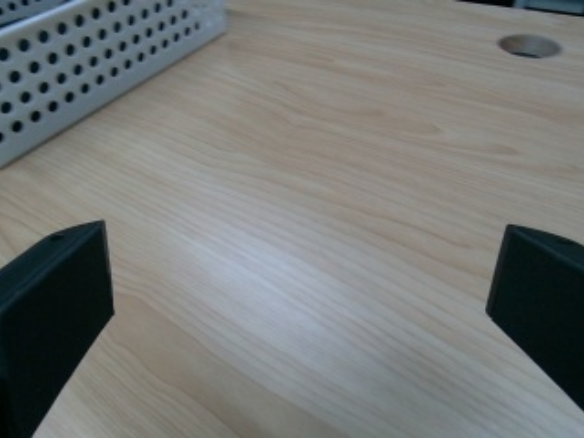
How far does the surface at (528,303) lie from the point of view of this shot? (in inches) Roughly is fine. 3in.
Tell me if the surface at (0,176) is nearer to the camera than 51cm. Yes.
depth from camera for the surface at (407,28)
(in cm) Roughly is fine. 41cm.
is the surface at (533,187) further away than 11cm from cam Yes.
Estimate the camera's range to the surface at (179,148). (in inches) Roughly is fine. 11in.
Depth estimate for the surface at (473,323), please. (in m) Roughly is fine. 0.19m.
